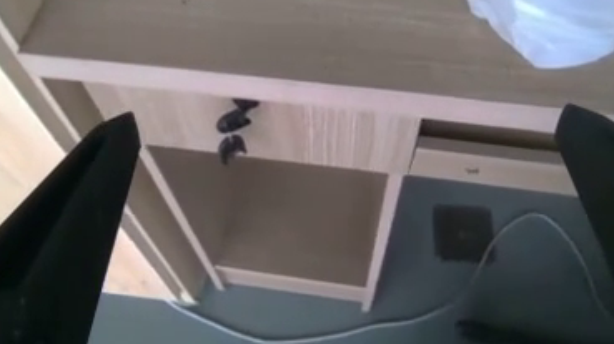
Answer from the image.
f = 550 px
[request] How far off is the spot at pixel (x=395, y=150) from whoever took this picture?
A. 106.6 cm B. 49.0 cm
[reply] B. 49.0 cm
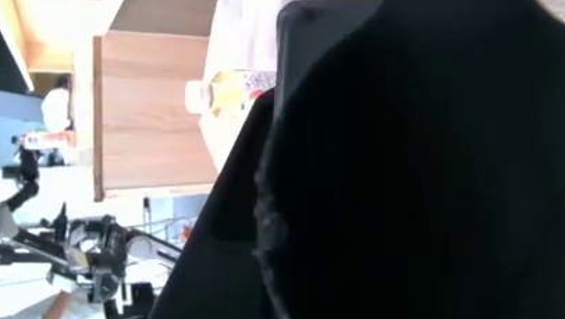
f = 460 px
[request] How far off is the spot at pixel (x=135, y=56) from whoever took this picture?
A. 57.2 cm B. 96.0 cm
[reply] B. 96.0 cm
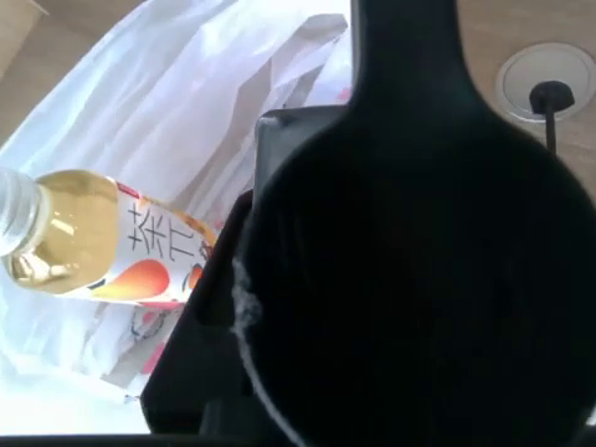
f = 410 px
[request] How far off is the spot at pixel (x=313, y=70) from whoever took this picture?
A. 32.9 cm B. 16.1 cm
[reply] A. 32.9 cm
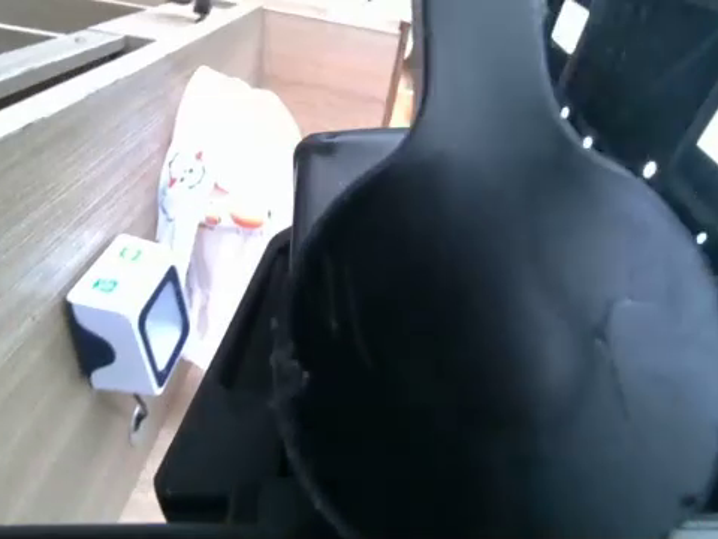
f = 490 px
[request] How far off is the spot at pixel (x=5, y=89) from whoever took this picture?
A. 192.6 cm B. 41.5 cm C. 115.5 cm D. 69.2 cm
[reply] B. 41.5 cm
